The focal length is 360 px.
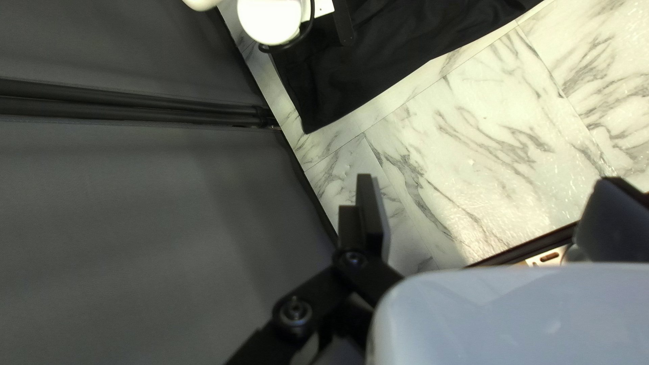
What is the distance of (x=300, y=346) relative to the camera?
89 millimetres

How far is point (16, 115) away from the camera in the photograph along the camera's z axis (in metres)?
0.420

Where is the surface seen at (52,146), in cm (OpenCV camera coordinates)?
(-32.3, -5.4, 43.2)

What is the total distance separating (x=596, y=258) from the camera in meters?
0.136

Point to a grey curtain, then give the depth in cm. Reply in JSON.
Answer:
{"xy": [135, 190], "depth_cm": 48.7}

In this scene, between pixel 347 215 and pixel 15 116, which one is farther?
pixel 15 116

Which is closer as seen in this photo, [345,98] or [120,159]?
[120,159]

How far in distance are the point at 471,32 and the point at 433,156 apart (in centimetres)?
20.9

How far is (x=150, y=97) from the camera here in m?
0.577

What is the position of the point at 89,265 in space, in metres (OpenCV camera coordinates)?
(-0.258, 0.081, 0.398)

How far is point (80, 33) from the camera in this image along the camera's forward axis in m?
0.537

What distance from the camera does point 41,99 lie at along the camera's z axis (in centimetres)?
44.9

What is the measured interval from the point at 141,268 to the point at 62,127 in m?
0.201

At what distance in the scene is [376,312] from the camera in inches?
3.02

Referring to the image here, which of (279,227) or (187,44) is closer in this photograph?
(279,227)

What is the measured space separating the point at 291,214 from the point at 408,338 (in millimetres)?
663

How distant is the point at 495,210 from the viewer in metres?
0.613
